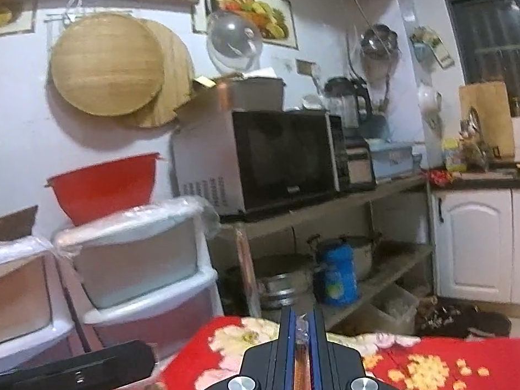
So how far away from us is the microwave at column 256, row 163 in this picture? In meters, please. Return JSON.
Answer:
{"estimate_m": 0.826}
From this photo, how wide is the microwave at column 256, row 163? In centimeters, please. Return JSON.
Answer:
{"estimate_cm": 27.5}
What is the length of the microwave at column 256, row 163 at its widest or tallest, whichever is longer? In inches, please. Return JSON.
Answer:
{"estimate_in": 22.2}
